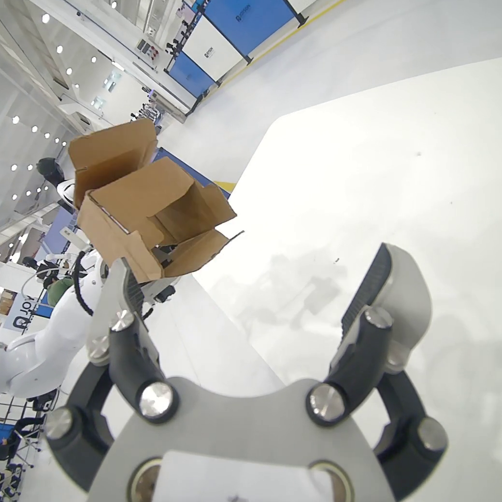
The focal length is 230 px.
(1) The carton — how wide is it in reality? I need it in cm.
Solution: 13.1 cm.
